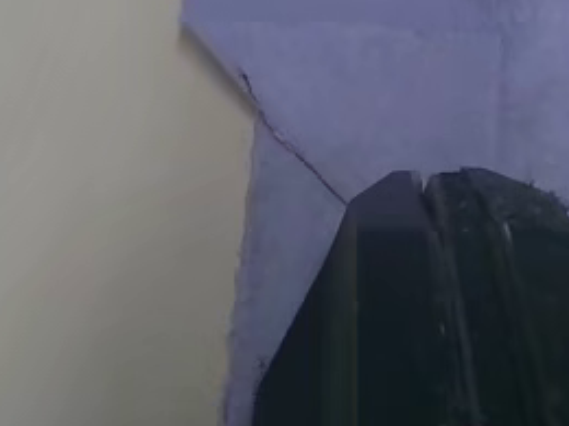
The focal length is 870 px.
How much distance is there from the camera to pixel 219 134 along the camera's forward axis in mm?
104

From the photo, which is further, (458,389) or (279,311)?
(279,311)

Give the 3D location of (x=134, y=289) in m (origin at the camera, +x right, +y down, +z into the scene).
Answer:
(-0.017, 0.009, 0.104)

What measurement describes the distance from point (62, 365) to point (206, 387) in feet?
0.057

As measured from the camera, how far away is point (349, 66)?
0.102 meters

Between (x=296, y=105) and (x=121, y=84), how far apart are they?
0.082 ft

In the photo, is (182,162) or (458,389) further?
(182,162)

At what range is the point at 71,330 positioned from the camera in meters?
0.104

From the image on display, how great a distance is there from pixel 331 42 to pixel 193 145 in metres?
0.021

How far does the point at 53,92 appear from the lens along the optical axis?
0.115m

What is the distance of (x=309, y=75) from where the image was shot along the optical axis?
102 millimetres

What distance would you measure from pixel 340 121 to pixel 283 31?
0.043 ft

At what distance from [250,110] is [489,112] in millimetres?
29

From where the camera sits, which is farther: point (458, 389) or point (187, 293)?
point (187, 293)

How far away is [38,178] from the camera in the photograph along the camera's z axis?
0.366 ft

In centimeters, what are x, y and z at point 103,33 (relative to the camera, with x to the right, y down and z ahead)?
(-2.4, -2.4, 11.5)

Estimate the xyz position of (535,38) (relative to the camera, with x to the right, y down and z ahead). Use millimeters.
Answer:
(31, -21, 102)

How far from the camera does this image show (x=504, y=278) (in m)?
0.066

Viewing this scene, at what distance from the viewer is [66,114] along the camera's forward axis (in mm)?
113

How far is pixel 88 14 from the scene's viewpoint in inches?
4.60

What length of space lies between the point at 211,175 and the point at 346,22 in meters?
0.025
